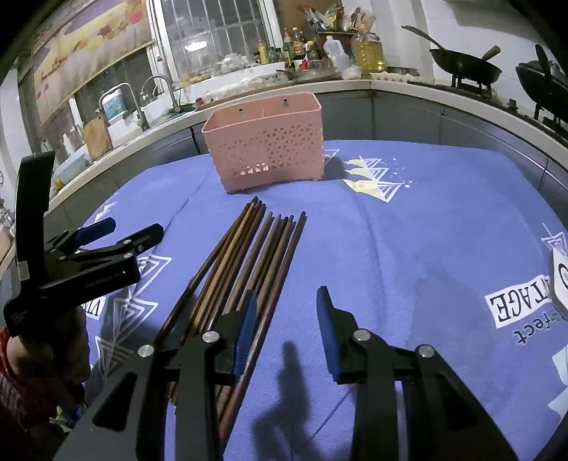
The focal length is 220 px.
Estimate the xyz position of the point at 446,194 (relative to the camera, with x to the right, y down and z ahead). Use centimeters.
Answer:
(22.1, -6.7, 23.8)

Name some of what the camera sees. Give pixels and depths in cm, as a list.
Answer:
- blue tablecloth [408, 231]: 20.6 cm
- pink two-compartment utensil basket [270, 145]: 27.1 cm

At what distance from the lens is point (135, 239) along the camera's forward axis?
14.8 centimetres

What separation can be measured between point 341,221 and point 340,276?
0.239 feet

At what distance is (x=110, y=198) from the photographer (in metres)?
0.480

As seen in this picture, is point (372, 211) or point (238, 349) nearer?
point (238, 349)

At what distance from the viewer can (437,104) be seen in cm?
45.1

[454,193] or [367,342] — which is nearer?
[367,342]

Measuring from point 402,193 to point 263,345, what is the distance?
24.1 cm

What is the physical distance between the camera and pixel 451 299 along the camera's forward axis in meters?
0.145

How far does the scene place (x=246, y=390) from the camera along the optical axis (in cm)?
13.3

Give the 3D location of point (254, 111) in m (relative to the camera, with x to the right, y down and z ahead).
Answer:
(-0.052, -0.216, 0.311)

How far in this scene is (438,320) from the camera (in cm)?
13.6

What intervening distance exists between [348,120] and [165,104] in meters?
1.004

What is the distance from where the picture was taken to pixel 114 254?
11.9 cm

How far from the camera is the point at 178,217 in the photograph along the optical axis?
0.986 feet

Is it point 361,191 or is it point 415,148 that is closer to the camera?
point 361,191

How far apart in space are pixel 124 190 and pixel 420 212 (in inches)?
27.16
